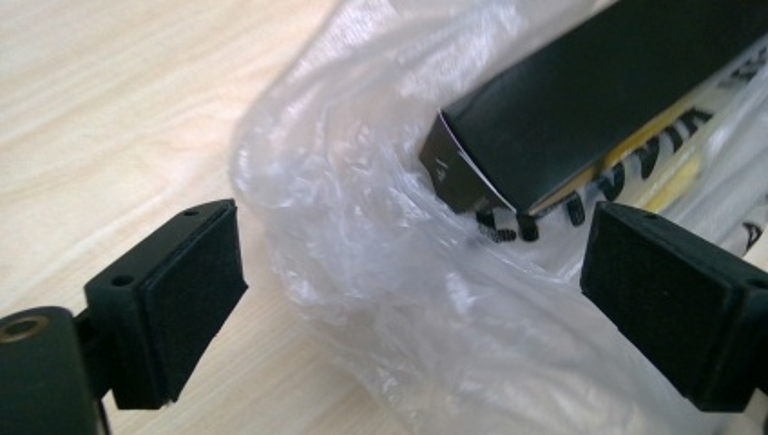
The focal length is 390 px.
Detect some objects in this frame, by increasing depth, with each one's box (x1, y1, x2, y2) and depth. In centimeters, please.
- black box: [420, 0, 768, 219]; 15.1 cm
- clear plastic bag: [232, 0, 768, 435]; 17.6 cm

